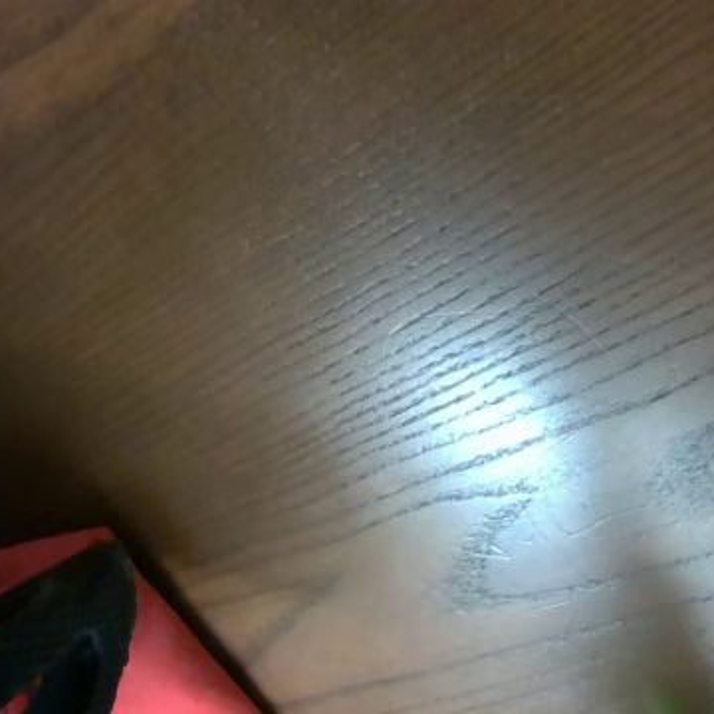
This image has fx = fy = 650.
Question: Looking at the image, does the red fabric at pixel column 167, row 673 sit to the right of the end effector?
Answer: no

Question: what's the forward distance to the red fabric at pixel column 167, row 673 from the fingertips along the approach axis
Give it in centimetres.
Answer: roughly 11.0 centimetres

